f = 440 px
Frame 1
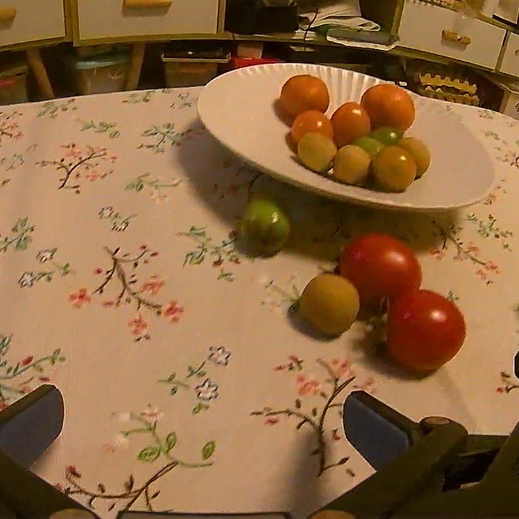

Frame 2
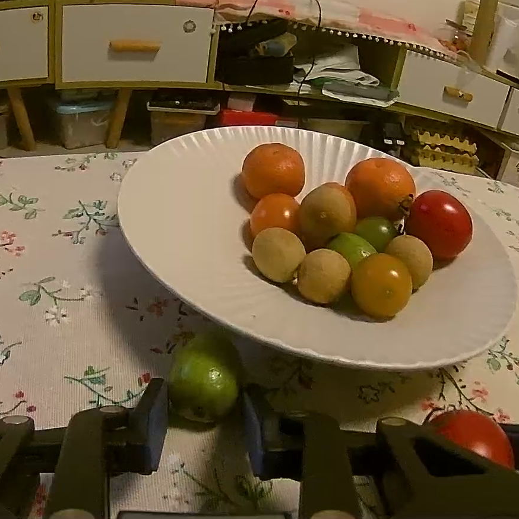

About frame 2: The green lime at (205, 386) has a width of 25 mm.
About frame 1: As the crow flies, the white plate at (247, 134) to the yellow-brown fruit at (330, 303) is 147 mm.
